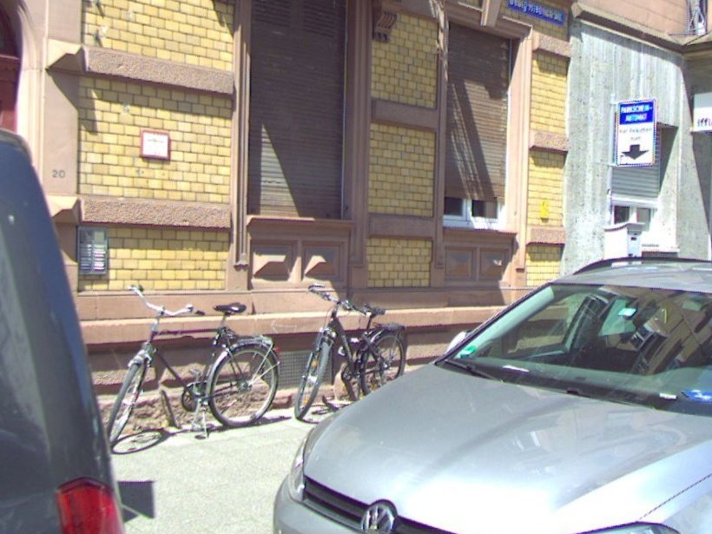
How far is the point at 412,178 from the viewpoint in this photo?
8.63m

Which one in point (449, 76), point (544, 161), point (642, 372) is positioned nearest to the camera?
point (642, 372)

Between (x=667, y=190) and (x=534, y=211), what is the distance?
2.92 m

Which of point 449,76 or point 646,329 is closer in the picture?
point 646,329

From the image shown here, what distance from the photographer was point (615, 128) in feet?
32.7

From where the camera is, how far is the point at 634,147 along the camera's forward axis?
11.8 m

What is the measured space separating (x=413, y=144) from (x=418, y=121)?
262 millimetres

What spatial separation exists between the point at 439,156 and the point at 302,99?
1933 mm

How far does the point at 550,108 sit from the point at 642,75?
2.07 metres

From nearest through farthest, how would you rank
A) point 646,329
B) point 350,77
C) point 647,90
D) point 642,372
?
point 642,372
point 646,329
point 350,77
point 647,90

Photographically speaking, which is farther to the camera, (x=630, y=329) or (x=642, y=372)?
(x=630, y=329)

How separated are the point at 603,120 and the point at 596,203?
1.52 m

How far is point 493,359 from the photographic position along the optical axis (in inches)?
171

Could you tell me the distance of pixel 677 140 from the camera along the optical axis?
12.1 m

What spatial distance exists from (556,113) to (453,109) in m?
1.55

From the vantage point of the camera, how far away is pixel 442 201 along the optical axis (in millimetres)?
10841

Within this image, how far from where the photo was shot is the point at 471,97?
30.9 ft

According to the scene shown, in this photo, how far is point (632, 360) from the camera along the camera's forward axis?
14.4 feet

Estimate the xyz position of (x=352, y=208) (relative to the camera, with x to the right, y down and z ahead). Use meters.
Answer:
(-0.01, -0.52, 8.03)

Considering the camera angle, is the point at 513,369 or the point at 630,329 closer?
the point at 513,369

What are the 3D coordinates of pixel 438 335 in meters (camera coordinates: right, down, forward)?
(0.39, 0.30, 3.99)

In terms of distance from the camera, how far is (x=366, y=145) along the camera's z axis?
820 cm

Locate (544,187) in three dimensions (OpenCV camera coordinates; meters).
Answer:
(2.21, -0.88, 10.07)
